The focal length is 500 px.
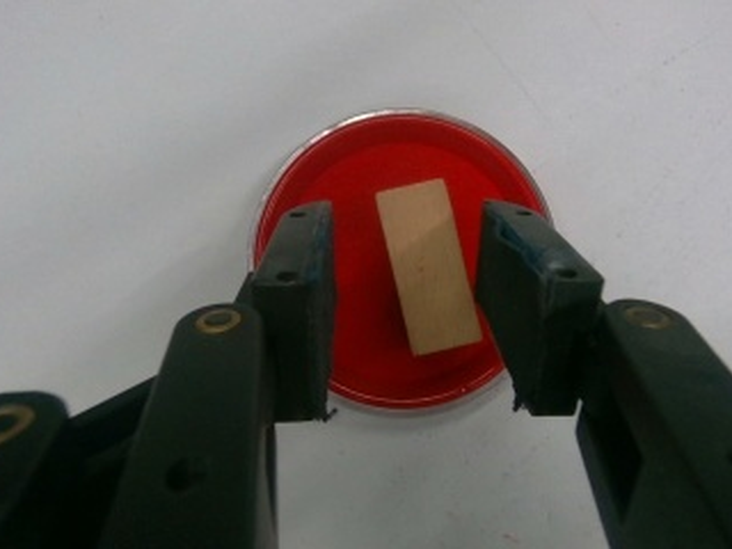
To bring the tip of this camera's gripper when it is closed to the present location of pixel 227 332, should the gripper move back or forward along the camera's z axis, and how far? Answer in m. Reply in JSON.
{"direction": "back", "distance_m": 0.033}

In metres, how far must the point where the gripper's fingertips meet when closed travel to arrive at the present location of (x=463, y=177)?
0.035

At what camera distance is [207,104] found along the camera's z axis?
5.88 inches

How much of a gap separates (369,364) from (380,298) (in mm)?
17

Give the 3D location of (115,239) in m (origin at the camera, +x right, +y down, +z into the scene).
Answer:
(-0.074, -0.010, 0.148)

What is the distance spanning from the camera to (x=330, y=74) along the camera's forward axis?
147 millimetres

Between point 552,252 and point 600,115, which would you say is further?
point 600,115

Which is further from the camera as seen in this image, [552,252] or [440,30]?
[440,30]

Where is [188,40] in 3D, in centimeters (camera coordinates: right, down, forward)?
(-5.4, -7.1, 15.1)

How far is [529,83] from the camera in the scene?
143mm

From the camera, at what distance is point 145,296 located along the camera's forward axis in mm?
146

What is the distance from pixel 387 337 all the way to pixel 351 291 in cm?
1.5

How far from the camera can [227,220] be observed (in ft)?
0.480

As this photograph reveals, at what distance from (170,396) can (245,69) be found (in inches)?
4.60

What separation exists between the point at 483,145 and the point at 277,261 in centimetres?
6.9

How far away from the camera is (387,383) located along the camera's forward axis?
0.411 ft

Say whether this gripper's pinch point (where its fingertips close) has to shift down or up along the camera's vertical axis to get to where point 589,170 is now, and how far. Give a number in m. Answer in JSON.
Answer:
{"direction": "up", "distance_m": 0.025}

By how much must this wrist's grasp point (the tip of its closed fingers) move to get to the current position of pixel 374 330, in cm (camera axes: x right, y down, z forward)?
(-0.6, 1.9, 2.0)

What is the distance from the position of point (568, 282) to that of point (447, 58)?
97 mm

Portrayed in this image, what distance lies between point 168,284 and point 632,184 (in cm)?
13.7

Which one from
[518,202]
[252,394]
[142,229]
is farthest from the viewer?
[142,229]

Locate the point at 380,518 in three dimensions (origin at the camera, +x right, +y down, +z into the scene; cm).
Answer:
(0.4, 6.7, 13.7)

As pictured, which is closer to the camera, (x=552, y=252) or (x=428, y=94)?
(x=552, y=252)

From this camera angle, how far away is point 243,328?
7.5 cm

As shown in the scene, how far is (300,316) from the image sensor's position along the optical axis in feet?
0.259

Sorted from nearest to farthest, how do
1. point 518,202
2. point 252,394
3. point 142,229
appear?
point 252,394 → point 518,202 → point 142,229

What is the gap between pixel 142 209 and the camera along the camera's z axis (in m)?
0.148
